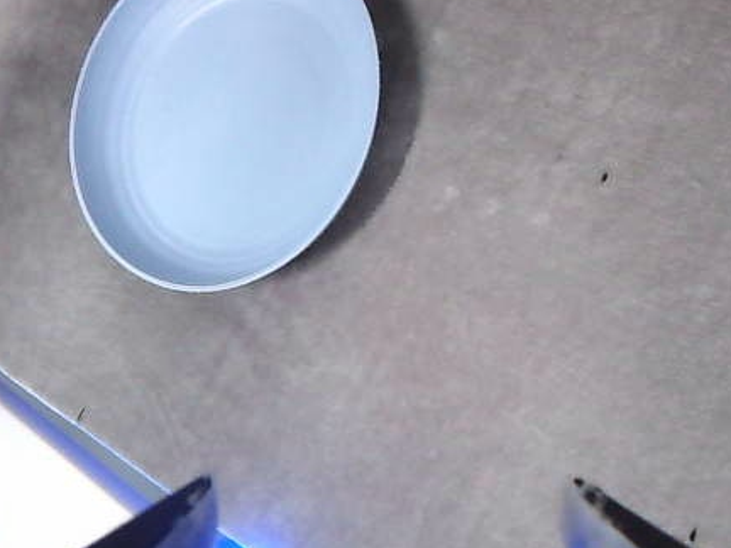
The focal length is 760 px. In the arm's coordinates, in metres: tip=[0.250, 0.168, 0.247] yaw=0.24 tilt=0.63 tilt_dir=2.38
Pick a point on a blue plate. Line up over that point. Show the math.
Blue plate: at (229, 115)
Where the gripper would land: (585, 479)
Error right in the image ≈ -0.193 m
Error up in the image ≈ 0.202 m
Image right, in the arm's axes = (cos(yaw), sin(yaw)) = (cos(0.24), sin(0.24)) = (0.971, 0.238)
Image up, in the arm's axes = (-sin(yaw), cos(yaw)) = (-0.238, 0.971)
Move = error right × image right + error up × image up = -0.193 × (0.971, 0.238) + 0.202 × (-0.238, 0.971) = (-0.235, 0.150) m
New position = tip + move = (0.250, 0.168) + (-0.235, 0.150) = (0.015, 0.318) m
Length of the move = √((-0.235)² + 0.150²) = 0.279 m
Lined up to begin with (within 0.02 m)? 0.279 ≥ 0.02, so no
